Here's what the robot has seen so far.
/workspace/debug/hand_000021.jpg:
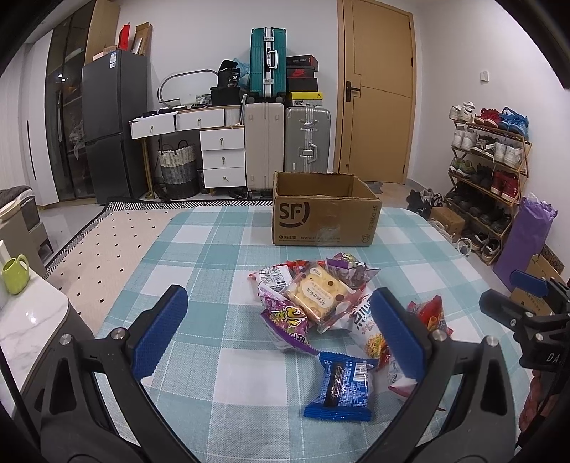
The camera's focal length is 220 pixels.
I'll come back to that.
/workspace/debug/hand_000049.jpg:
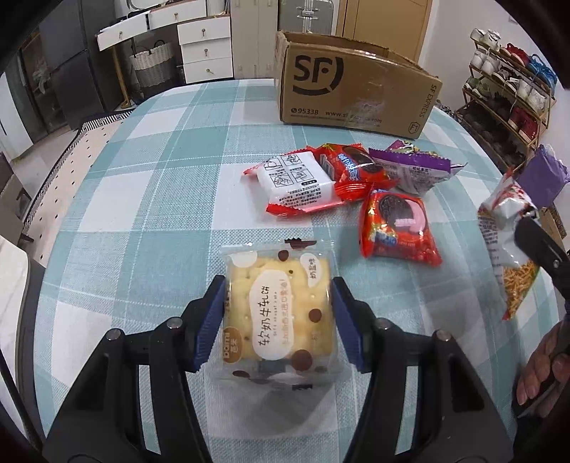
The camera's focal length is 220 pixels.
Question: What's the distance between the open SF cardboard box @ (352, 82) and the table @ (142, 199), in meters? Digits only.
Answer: 0.31

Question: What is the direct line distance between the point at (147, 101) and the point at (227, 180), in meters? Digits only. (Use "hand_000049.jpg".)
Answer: 0.35

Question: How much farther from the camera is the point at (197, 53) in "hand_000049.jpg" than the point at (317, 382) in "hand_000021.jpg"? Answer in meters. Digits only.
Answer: 1.01

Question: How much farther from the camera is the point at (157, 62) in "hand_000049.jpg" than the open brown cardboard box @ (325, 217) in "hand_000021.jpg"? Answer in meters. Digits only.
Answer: 0.75

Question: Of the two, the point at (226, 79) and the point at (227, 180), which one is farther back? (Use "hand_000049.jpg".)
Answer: point at (226, 79)

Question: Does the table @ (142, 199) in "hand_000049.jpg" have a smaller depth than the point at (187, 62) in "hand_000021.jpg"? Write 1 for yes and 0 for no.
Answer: 1

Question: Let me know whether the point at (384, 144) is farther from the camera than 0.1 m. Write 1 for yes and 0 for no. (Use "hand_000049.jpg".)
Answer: 1

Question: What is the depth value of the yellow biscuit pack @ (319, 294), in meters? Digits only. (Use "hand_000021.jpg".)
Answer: 0.32

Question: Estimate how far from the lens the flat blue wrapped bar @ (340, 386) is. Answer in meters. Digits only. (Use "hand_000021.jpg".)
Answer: 0.21

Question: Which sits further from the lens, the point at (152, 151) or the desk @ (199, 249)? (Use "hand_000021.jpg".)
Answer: point at (152, 151)

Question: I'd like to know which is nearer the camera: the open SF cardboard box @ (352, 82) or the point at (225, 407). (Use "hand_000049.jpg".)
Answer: point at (225, 407)

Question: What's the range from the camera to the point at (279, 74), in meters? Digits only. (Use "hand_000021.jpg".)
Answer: 1.66

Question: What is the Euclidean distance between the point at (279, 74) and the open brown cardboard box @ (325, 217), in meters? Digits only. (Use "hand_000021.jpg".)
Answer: 1.79

